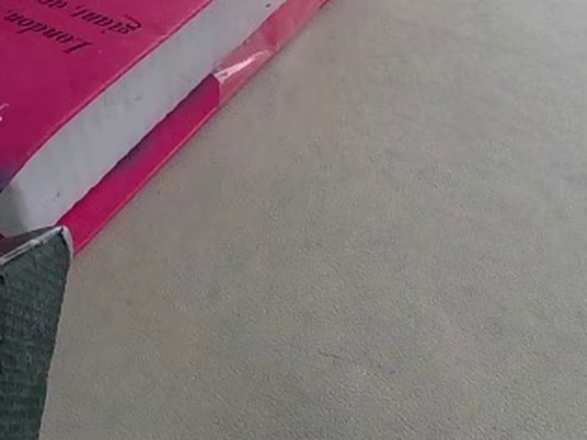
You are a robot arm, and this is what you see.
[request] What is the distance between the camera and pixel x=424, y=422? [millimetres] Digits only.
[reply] 123
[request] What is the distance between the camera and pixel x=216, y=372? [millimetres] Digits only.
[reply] 128
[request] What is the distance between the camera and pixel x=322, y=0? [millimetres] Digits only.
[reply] 188
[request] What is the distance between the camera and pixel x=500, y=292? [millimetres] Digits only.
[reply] 139
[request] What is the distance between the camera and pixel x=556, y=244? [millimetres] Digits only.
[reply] 146
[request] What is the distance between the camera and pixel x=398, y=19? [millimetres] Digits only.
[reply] 187
